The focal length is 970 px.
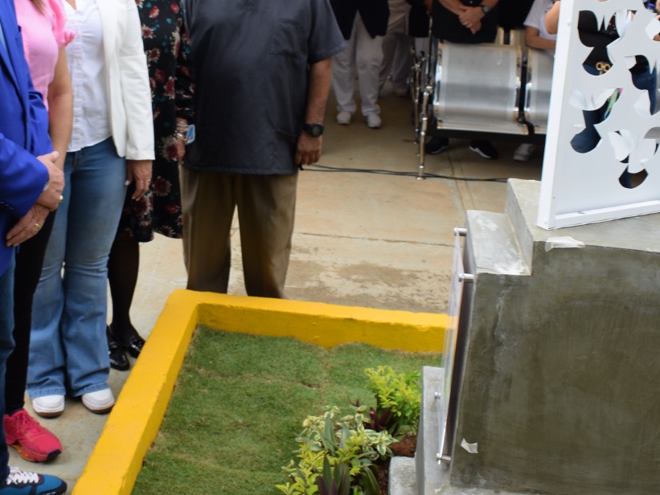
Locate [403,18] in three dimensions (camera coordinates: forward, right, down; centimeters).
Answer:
(957, 73, -226)

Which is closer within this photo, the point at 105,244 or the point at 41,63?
the point at 41,63

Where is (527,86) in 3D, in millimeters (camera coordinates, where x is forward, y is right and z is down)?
(7554, 1507, -1240)

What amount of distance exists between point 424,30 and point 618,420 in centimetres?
721

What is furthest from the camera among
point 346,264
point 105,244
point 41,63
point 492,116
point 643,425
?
point 492,116

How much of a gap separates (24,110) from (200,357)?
1.59 meters

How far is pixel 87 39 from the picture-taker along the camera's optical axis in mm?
3310

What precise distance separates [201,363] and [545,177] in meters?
1.97

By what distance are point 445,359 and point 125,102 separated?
1.50 meters

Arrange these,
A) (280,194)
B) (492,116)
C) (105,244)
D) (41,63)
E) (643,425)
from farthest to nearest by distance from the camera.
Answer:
(492,116) → (280,194) → (105,244) → (41,63) → (643,425)

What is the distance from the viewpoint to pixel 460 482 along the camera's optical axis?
2513 mm

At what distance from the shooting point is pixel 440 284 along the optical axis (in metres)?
5.54

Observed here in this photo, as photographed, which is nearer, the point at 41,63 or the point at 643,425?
the point at 643,425

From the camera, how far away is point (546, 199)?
2.34 m

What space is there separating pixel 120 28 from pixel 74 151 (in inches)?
18.5

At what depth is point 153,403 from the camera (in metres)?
3.36

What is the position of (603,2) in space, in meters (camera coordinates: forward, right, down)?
(2.27, 0.63, -0.56)

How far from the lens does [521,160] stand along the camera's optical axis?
27.1 ft

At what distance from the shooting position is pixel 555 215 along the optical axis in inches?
92.7

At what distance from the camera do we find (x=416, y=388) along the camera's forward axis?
3.48 m

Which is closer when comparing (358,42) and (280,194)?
(280,194)

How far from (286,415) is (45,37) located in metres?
1.62

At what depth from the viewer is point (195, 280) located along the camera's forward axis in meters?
4.61
